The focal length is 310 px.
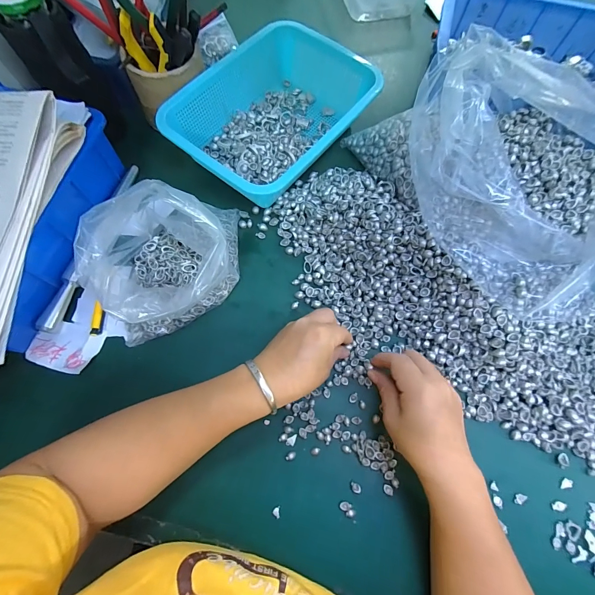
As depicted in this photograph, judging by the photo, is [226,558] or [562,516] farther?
[562,516]

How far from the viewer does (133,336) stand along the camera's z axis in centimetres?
35.3

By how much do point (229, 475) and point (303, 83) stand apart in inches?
21.47

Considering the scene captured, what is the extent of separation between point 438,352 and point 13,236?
1.424 ft

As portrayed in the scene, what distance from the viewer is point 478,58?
339 mm

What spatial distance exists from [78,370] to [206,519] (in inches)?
8.06

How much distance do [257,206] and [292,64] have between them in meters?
0.24

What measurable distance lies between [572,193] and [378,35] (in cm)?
44.1

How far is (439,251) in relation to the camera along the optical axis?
36.3 centimetres

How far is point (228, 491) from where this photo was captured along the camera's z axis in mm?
314

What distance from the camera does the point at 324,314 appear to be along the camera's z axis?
0.33 meters

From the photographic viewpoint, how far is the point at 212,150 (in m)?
0.44

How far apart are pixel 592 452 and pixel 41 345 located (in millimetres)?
604

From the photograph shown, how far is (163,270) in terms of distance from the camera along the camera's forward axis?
36.0cm

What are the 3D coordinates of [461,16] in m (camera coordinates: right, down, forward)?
(0.262, -0.449, 0.502)

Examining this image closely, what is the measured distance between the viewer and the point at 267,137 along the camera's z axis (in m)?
0.45

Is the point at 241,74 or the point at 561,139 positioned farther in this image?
the point at 241,74

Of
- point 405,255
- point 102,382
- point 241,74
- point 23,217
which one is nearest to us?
point 23,217

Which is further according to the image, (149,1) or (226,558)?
(149,1)

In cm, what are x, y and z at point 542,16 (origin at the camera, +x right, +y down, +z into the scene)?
(37.6, -43.1, 48.2)

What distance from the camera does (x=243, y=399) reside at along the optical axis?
0.919 feet

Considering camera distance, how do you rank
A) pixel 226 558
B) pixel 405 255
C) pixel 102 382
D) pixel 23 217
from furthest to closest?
pixel 405 255 → pixel 102 382 → pixel 23 217 → pixel 226 558

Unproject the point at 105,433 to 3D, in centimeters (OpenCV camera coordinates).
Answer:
(-15.8, 11.2, 25.9)
